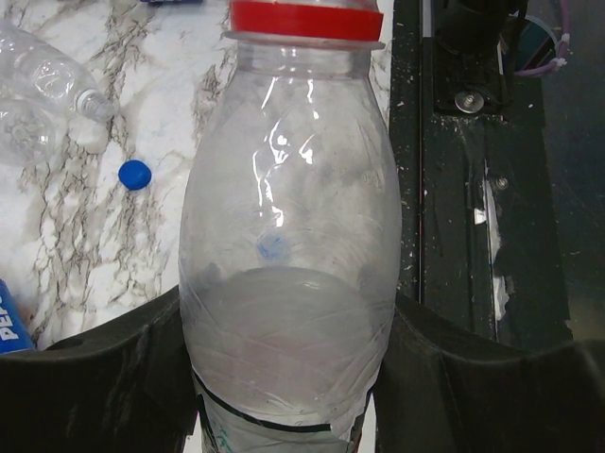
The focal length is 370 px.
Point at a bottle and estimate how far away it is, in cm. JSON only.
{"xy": [288, 249], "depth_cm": 7.6}
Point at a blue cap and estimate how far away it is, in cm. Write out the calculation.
Position in the image: (135, 174)
Opposite edges: (124, 163), (146, 185)
Span in the image = sqrt((146 - 124)**2 + (185 - 163)**2) = 31 px
Physical span ~ 3.2 cm
Depth = focal length * physical span / span in the image = 370 * 3.2 / 31 = 38.2 cm
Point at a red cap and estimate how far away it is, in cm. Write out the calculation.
Position in the image: (252, 16)
Opposite edges: (230, 14), (380, 26)
Span in the image = sqrt((380 - 230)**2 + (26 - 14)**2) = 150 px
Physical span ~ 3.0 cm
Depth = focal length * physical span / span in the image = 370 * 3.0 / 150 = 7.4 cm
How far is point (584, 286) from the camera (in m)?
0.323
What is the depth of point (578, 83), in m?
0.399
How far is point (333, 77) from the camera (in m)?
0.074
